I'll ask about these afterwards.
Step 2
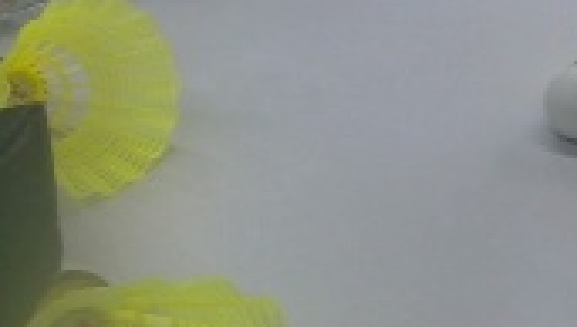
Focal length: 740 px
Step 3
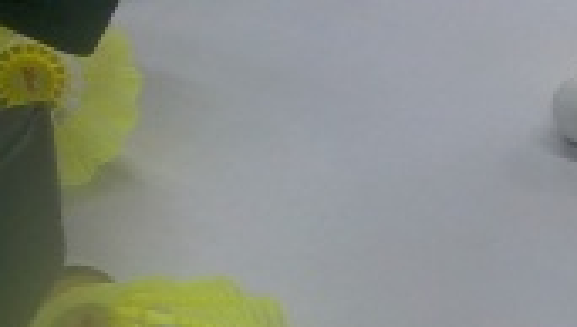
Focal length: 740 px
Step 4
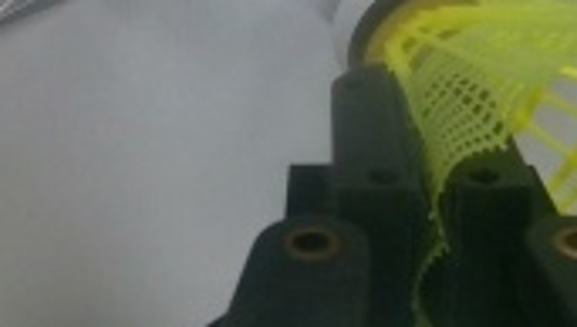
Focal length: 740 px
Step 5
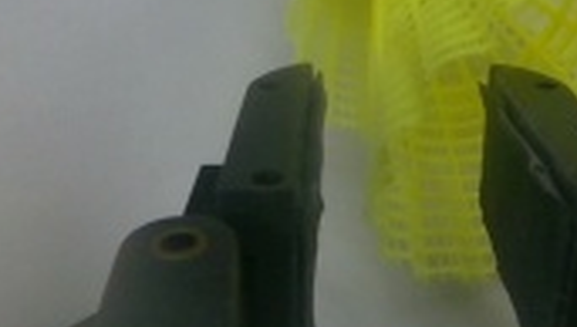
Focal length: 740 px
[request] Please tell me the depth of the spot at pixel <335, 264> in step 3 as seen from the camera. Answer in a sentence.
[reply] As far as I can tell, the spot at pixel <335, 264> in step 3 is 21.3 centimeters from the camera.
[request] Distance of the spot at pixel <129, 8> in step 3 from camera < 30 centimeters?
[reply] no
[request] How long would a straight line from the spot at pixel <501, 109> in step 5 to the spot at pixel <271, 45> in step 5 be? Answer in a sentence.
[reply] distance from the spot at pixel <501, 109> in step 5 to the spot at pixel <271, 45> in step 5 is roughly 8.4 centimeters
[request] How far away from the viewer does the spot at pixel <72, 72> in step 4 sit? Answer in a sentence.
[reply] The range from the camera to the spot at pixel <72, 72> in step 4 is 25.4 centimeters.
